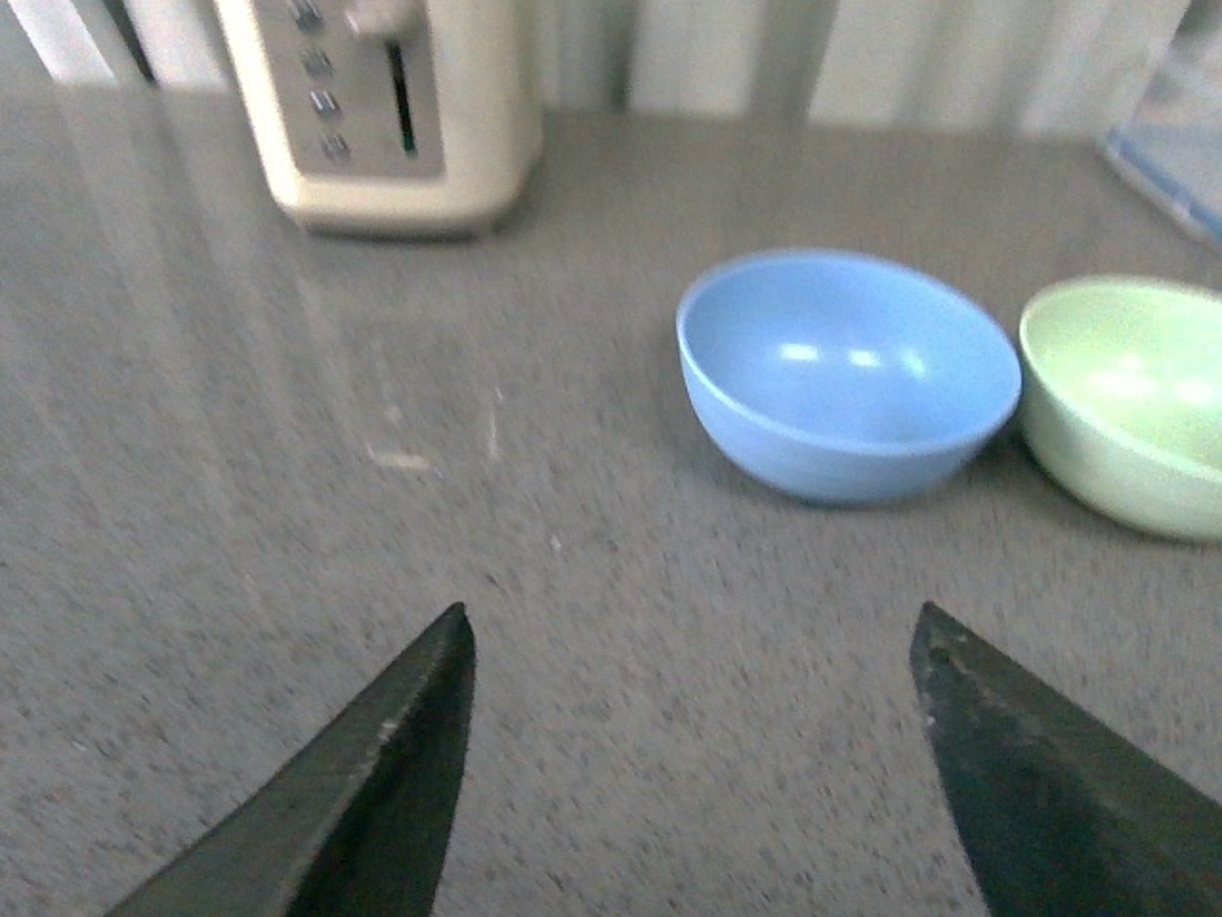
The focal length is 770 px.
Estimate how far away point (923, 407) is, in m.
0.33
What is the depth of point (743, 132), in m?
0.62
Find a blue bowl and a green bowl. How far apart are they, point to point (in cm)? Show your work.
Blue bowl: at (850, 381), depth ≈ 35.3 cm
Green bowl: at (1121, 352), depth ≈ 35.9 cm
Gap across the image ≈ 13.3 cm
Depth gap = 35.9 − 35.3 = 0.6 cm
Straight-line distance = √(gap across the image² + depth gap²) = √(13.3² + 0.6²) = 13.3 cm
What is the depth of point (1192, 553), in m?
0.30
